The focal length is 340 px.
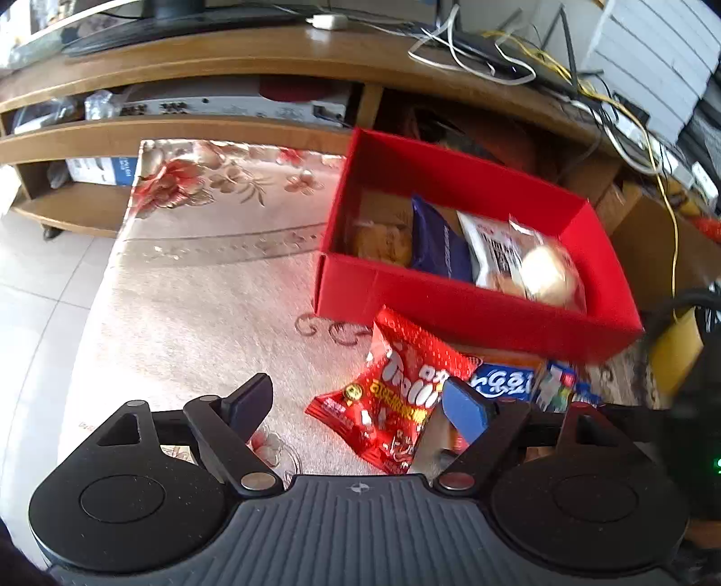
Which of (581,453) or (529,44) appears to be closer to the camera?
(581,453)

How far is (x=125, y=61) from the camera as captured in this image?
0.25 metres

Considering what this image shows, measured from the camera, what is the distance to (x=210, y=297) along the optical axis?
0.796ft

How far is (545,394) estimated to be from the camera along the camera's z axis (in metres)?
0.24

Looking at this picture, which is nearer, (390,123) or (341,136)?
(341,136)

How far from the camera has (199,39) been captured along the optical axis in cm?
30.0

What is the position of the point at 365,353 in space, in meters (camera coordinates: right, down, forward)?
(0.004, 0.035, 0.243)

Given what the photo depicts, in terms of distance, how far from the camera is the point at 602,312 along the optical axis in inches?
10.98

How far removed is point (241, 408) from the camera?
104 mm

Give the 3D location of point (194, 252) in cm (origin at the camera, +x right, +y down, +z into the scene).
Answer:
(-14.2, -4.4, 26.3)

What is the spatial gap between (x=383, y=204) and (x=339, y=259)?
0.17 m

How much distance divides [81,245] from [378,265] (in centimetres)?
71.6

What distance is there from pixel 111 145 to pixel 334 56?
1.017 ft

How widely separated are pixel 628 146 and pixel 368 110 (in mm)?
439

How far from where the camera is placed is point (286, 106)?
33.4 centimetres

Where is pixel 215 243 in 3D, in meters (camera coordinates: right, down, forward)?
(-0.126, -0.053, 0.273)

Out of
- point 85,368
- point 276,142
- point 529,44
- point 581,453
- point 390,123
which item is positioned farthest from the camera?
point 529,44

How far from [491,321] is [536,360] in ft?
0.26

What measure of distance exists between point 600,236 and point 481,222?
14.0cm

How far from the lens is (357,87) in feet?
1.22

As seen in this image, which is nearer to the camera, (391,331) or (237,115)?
(391,331)

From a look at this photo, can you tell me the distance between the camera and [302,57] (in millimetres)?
262

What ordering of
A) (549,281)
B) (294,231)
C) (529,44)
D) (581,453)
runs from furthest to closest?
(529,44) > (294,231) > (549,281) > (581,453)
